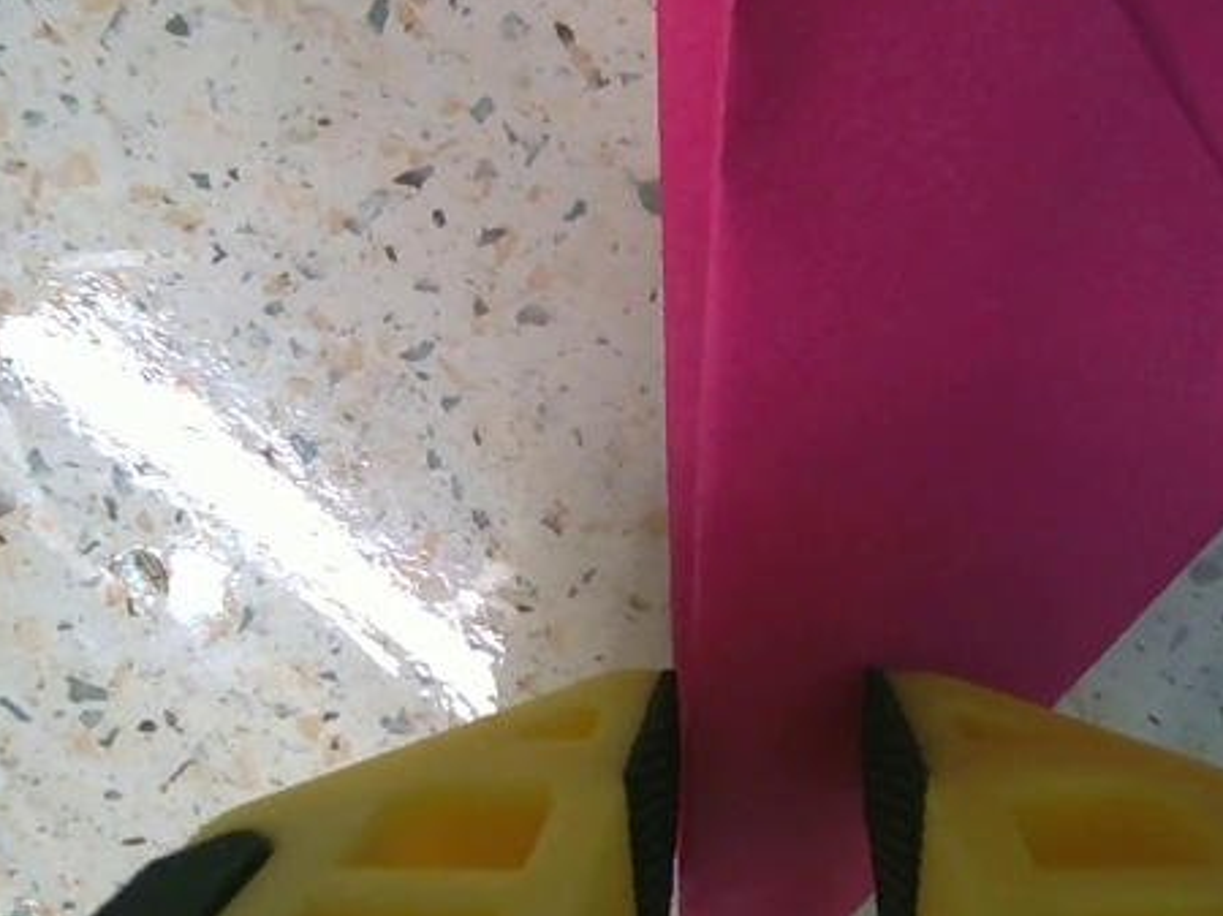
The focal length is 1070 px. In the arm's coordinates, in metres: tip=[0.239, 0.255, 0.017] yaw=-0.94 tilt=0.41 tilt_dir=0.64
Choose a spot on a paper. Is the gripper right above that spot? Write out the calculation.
Paper: pixel (1034, 267)
Going straight down, the gripper lands at: (772, 691)
Offset right in the picture ≈ 0.024 m
Offset up in the picture ≈ 0.040 m
Picture right, in the arm's axes = (cos(yaw), sin(yaw)) = (cos(-0.94), sin(-0.94)) = (0.590, -0.808)
Picture up, in the arm's axes = (-sin(yaw), cos(yaw)) = (0.808, 0.590)
Move = offset right · picture right + offset up · picture up = 0.024 · (0.590, -0.808) + 0.040 · (0.808, 0.590) = (0.046, 0.004) m
New position = tip + move = (0.239, 0.255) + (0.046, 0.004) = (0.285, 0.259) m
Length of the move = √(0.046² + 0.004²) = 0.046 m
Lined up (within 0.02 m)? 0.046 ≥ 0.02, so no
